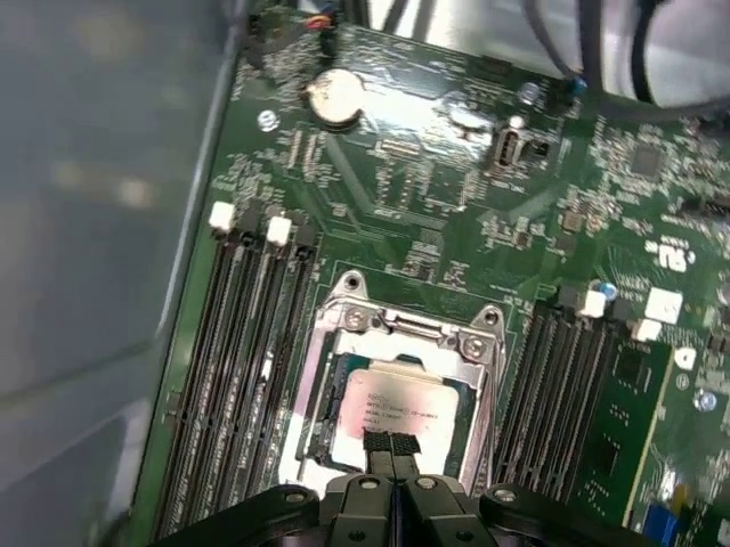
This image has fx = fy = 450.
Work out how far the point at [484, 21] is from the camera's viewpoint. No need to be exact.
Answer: 7 in
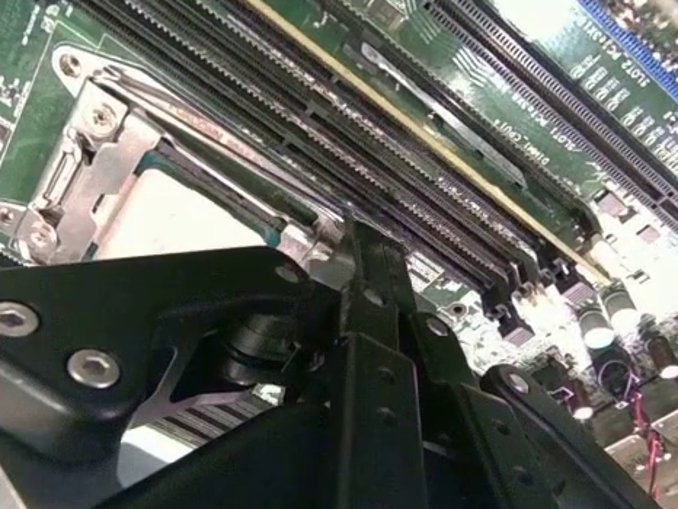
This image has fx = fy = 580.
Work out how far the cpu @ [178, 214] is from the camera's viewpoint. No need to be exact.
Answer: 6 in
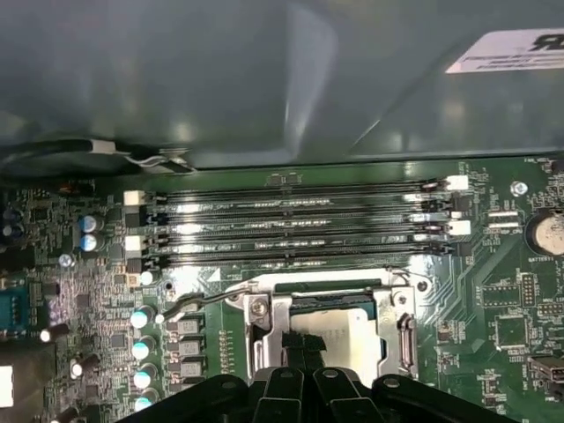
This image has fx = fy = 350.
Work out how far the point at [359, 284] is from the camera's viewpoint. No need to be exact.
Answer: 7 in
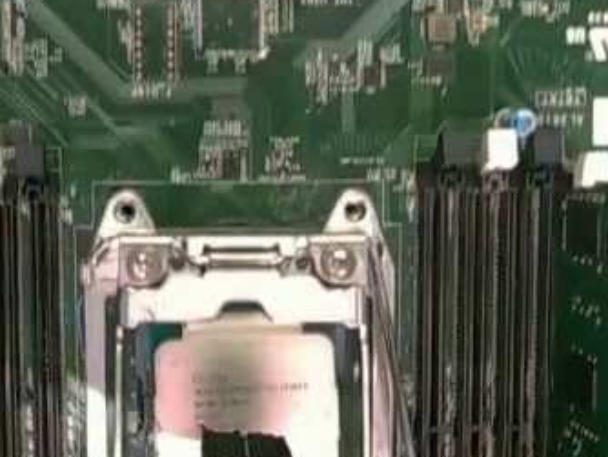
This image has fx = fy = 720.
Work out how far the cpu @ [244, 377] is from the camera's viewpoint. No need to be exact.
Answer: 7 in
